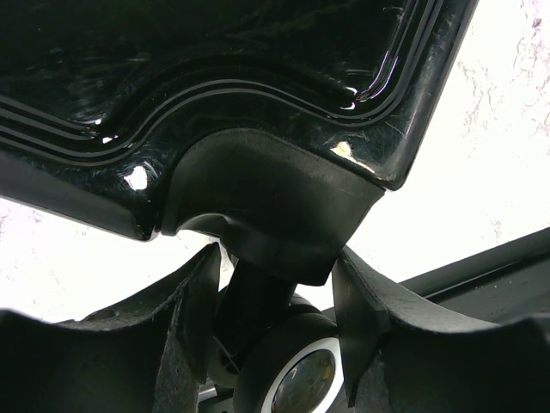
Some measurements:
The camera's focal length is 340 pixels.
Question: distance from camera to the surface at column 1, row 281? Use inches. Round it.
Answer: Somewhere near 12 inches.

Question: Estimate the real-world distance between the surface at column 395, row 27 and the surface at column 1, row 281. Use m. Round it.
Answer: About 0.36 meters apart.

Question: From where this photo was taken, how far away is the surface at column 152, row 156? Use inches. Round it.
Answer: The depth is 4 inches.

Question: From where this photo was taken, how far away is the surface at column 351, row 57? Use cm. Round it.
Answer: It's 10 centimeters away.

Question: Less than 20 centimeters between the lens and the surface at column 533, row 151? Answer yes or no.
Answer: no

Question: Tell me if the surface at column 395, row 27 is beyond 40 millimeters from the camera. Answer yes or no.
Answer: yes

